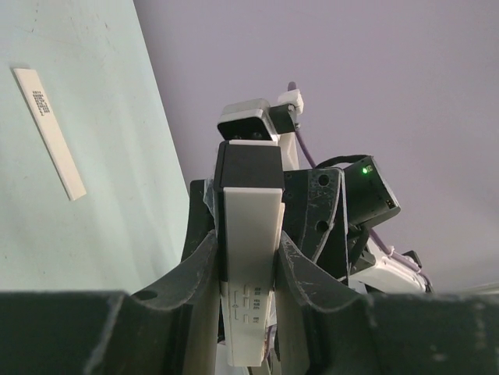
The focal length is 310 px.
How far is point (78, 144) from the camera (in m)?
0.391
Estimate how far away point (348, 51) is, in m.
0.726
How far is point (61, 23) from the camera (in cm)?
41.0
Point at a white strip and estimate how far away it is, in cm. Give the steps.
Position in the image: (28, 78)
Endpoints: (24, 68), (78, 197)
Apparent span = √((78 − 24)² + (197 − 68)²) = 140 px
True span ≈ 15.0 cm
Depth = focal length × true span ÷ apparent span = 310 × 15.0 ÷ 140 = 33.2 cm
